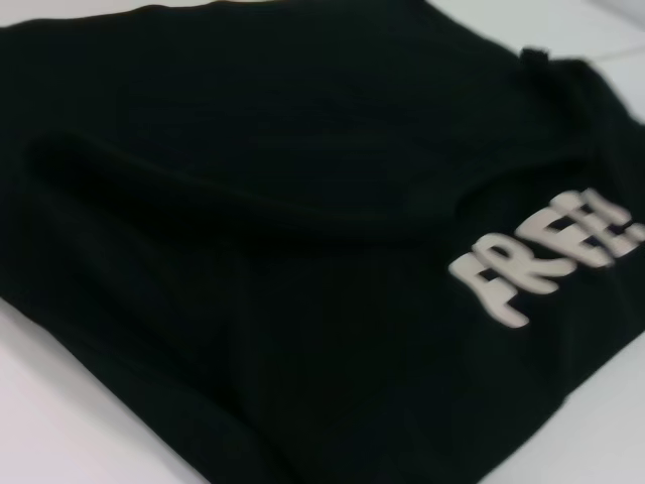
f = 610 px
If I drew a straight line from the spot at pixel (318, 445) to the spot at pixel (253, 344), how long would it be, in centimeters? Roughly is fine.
5
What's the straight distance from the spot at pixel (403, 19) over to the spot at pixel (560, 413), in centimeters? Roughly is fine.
42
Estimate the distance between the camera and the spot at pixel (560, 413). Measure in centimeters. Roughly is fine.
26
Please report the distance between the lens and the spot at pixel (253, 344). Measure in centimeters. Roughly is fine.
24
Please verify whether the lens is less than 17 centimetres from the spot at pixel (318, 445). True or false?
False.
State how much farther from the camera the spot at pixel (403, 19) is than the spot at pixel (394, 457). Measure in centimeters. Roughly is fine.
36
